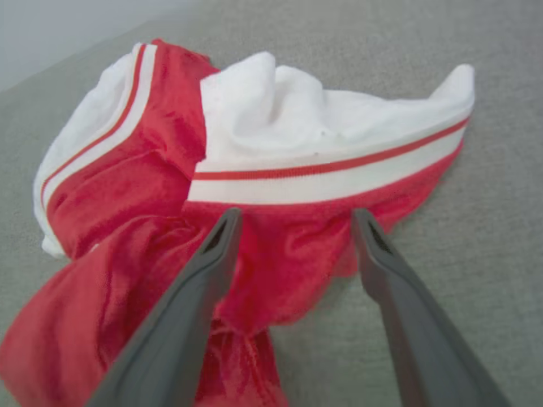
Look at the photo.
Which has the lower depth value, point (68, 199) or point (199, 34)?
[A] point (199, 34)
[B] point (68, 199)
B
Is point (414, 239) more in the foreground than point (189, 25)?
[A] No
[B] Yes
B
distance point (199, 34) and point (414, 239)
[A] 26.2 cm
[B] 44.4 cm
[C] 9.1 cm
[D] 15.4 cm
A
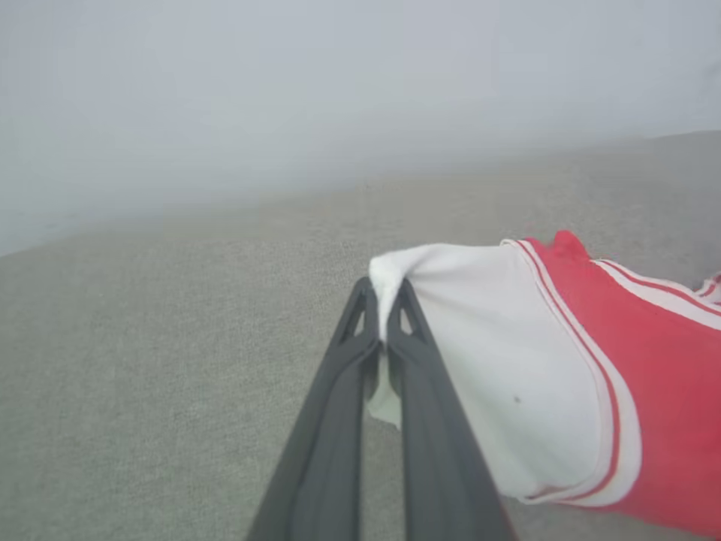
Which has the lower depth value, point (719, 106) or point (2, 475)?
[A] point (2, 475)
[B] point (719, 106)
A
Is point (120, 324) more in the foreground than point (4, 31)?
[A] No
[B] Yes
B
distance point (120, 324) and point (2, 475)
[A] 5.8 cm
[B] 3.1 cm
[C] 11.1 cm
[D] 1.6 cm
C
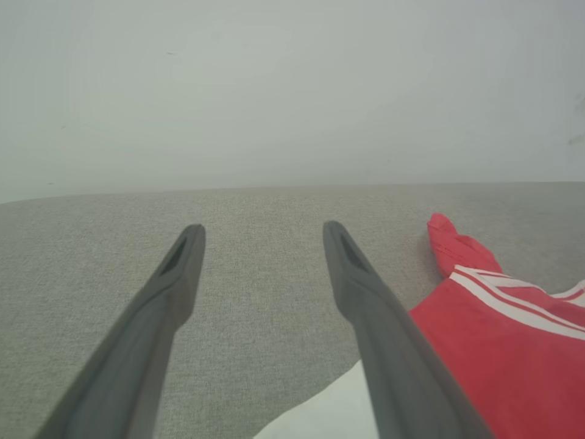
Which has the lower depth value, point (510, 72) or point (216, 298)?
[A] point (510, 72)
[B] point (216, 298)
B
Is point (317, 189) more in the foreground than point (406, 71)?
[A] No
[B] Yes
B
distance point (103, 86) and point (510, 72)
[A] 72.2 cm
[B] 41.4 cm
A
